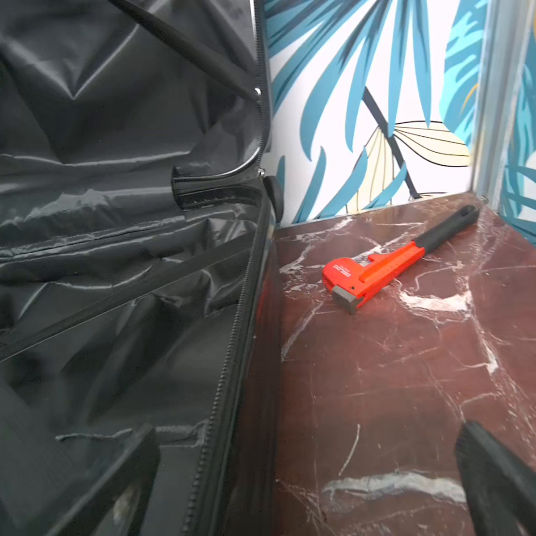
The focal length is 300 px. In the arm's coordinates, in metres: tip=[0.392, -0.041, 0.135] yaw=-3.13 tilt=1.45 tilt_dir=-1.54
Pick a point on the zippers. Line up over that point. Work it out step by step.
Zippers: pixel (228, 366)
Going straight down, the gripper lands: below the image
Offset right in the image ~ -0.038 m
Offset up in the image ~ 0.036 m
Image right, in the arm's axes = (cos(yaw), sin(yaw)) = (cos(-3.13), sin(-3.13)) = (-1.000, -0.012)
Image up, in the arm's axes = (-sin(yaw), cos(yaw)) = (0.012, -1.000)
Move = offset right * image right + offset up * image up = -0.038 * (-1.000, -0.012) + 0.036 * (0.012, -1.000) = (0.038, -0.036) m
Target = tip + move = (0.392, -0.041) + (0.038, -0.036) = (0.430, -0.077) m
Distance to move = sqrt(0.038**2 + (-0.036)**2) = 0.052 m
Lined up already (within 0.02 m)? 0.052 >= 0.02, so no
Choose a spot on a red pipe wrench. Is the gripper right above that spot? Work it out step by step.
Red pipe wrench: pixel (375, 269)
Going straight down, the gripper lands: below the image
Offset right in the image ~ 0.055 m
Offset up in the image ~ 0.214 m
Image right, in the arm's axes = (cos(yaw), sin(yaw)) = (cos(-3.13), sin(-3.13)) = (-1.000, -0.012)
Image up, in the arm's axes = (-sin(yaw), cos(yaw)) = (0.012, -1.000)
Move = offset right * image right + offset up * image up = 0.055 * (-1.000, -0.012) + 0.214 * (0.012, -1.000) = (-0.052, -0.215) m
Target = tip + move = (0.392, -0.041) + (-0.052, -0.215) = (0.340, -0.256) m
Distance to move = sqrt((-0.052)**2 + (-0.215)**2) = 0.221 m
Lined up (within 0.02 m)? 0.221 >= 0.02, so no
